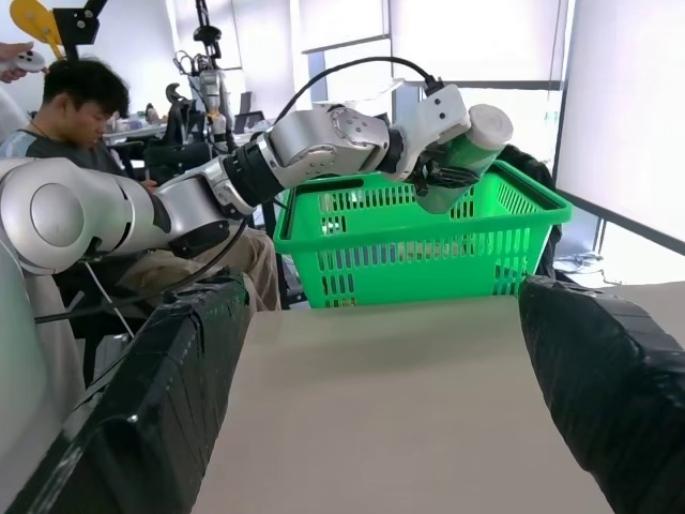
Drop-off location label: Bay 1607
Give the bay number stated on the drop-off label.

Bay 1607

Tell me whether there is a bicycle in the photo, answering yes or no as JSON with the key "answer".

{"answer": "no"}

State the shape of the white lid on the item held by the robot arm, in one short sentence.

The lid is round.

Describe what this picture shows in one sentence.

A silver robot arm holds a green container with a white lid over a green plastic basket at the edge of a pale table, while a dark-haired person sits in the background on the left.

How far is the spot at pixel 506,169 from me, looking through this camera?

69.4 cm

